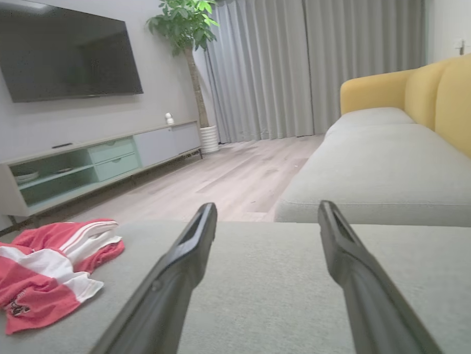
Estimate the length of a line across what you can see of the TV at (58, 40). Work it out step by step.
Physical span ~ 73.7 cm
Edges: (56, 6), (62, 98)
Span in the image = sqrt((62 - 56)**2 + (98 - 6)**2) = 92 px
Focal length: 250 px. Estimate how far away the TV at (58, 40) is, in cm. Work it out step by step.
Distance = focal length * physical span / span in the image = 250 * 73.7 / 92 = 200.3 cm
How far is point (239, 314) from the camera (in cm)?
27.6
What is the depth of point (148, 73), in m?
2.93
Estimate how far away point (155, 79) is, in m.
3.04
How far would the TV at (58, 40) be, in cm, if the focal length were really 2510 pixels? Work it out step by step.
Distance = focal length * physical span / span in the image = 2510 * 73.7 / 92 = 2010.7 cm
